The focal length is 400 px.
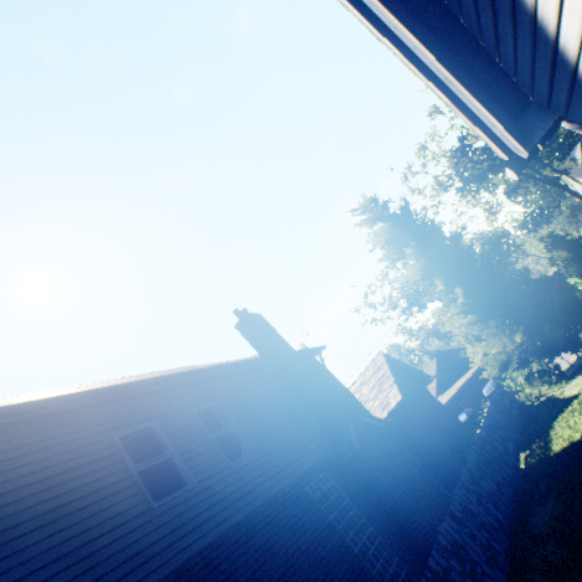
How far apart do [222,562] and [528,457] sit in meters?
8.40

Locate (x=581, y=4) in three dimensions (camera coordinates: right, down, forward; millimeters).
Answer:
(1657, -1635, 2092)

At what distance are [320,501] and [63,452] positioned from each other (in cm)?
560

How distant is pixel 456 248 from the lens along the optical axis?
19.8 meters

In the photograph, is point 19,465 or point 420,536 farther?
point 420,536

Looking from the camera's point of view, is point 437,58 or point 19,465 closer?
point 437,58

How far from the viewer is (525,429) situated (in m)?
13.4

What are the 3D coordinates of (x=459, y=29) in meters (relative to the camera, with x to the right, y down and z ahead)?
(1.40, -2.17, 3.10)

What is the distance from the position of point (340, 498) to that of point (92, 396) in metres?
6.26

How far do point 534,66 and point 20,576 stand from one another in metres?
7.89

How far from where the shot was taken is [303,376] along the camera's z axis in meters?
12.6

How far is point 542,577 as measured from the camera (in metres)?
5.37

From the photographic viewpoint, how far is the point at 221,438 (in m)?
9.97

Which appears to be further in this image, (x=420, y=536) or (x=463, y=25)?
(x=420, y=536)

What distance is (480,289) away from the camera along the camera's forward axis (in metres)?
20.6

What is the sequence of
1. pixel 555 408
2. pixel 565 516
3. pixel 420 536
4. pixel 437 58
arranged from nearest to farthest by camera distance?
pixel 437 58 < pixel 565 516 < pixel 420 536 < pixel 555 408

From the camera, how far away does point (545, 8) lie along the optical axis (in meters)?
2.30

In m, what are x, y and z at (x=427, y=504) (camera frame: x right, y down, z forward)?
(3.71, 5.72, 10.87)

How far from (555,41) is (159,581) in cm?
794

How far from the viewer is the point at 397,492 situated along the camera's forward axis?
1053cm

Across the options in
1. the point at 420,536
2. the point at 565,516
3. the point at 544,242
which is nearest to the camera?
the point at 565,516

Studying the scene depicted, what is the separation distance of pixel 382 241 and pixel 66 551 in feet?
67.0

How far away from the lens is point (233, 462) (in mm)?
8867
